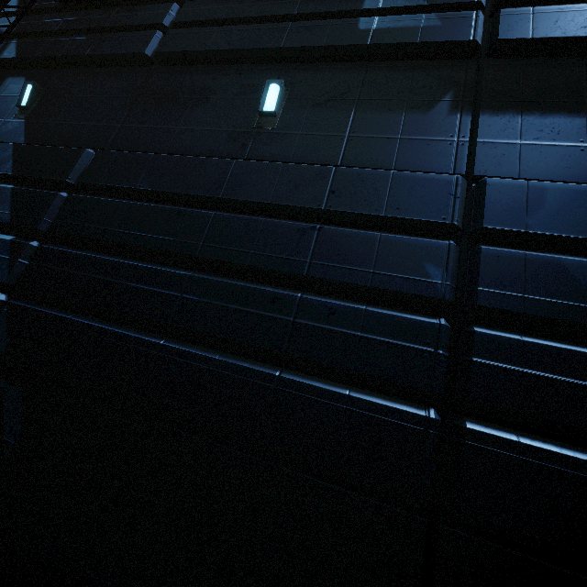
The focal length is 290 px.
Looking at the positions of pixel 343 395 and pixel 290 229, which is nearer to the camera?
pixel 343 395

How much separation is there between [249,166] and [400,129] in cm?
225

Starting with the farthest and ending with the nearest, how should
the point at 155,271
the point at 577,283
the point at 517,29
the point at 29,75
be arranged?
the point at 29,75 > the point at 517,29 > the point at 155,271 > the point at 577,283

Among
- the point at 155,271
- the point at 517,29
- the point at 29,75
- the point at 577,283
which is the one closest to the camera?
the point at 577,283

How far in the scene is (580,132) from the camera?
372 cm

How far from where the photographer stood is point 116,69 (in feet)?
20.5

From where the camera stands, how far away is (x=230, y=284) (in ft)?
12.0

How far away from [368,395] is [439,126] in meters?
3.84

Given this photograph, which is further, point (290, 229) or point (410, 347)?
point (290, 229)

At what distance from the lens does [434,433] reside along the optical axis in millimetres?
2709

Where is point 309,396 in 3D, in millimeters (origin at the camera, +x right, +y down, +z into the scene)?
(165, 1058, 3010)

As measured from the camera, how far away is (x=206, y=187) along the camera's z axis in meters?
4.29

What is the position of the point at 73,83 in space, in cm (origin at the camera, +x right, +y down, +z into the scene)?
(-477, -457, 638)

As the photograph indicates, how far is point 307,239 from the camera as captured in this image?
12.0 ft

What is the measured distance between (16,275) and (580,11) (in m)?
9.05

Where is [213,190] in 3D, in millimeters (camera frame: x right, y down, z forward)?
(-1161, -1493, 4246)

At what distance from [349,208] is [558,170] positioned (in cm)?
257

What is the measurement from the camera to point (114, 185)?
15.3ft

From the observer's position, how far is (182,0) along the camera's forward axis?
6.50 meters

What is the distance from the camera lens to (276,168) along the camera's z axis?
4168mm

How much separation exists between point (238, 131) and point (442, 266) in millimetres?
3882

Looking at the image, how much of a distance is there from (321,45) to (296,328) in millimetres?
4869

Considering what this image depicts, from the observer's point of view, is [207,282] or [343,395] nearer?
[343,395]
